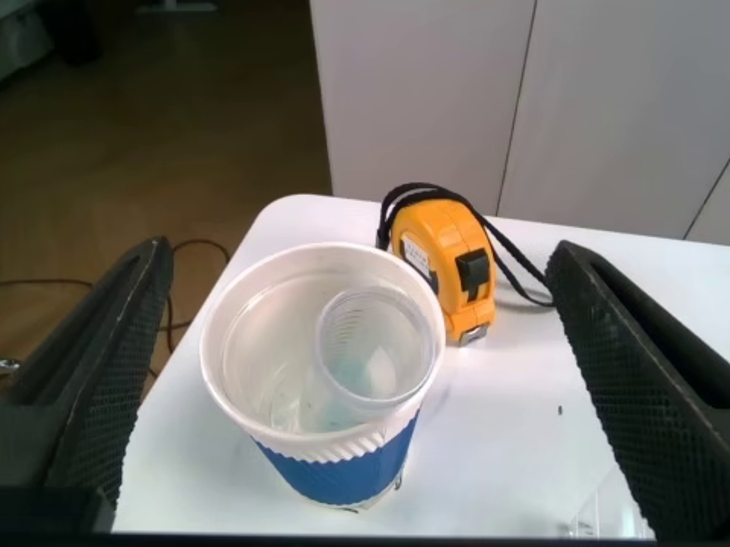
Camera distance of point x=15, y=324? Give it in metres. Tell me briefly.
From the lens, point x=15, y=324 is about 1.260 m away.
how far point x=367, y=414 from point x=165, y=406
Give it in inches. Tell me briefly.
In the real scene, point x=367, y=414 and point x=165, y=406 are separated by 5.6 in, point to point.
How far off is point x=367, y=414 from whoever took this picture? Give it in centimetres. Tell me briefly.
From the lens, point x=367, y=414 is about 14.3 cm away.
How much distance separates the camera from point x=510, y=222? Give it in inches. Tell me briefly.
Point x=510, y=222 lies at roughly 12.4 in from the camera.
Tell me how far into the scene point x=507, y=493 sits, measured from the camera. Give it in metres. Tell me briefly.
Along the camera's viewing axis, point x=507, y=493 is 0.208 m out.
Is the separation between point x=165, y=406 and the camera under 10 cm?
No
